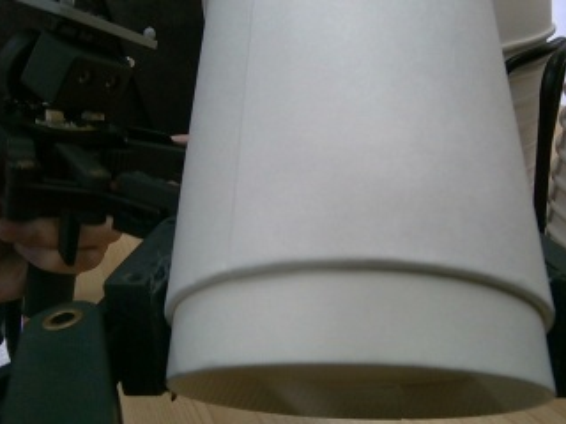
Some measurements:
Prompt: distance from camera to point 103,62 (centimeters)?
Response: It's 18.0cm away.

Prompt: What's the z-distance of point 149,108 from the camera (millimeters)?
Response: 1152mm, roughly.

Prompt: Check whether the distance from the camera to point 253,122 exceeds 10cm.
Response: no

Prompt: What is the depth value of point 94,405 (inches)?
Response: About 1.9in from the camera.

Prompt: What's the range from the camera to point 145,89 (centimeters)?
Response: Somewhere near 113.1cm.

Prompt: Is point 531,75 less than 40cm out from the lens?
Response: yes

